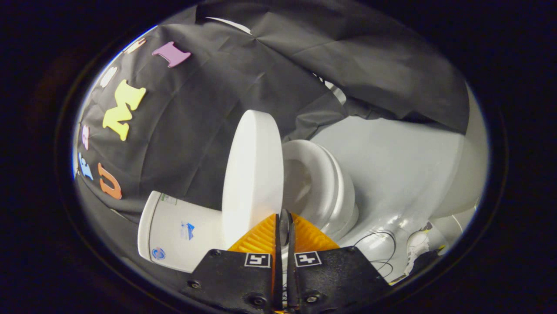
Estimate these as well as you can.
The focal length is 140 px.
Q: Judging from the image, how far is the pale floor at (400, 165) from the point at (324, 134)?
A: 633 mm
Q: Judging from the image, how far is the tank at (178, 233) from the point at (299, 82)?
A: 1090 mm
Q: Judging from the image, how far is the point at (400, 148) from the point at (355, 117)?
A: 460 mm
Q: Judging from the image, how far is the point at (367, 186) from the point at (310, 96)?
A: 762 mm
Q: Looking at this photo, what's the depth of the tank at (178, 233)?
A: 286 mm
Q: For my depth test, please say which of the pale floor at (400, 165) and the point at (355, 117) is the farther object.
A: the point at (355, 117)
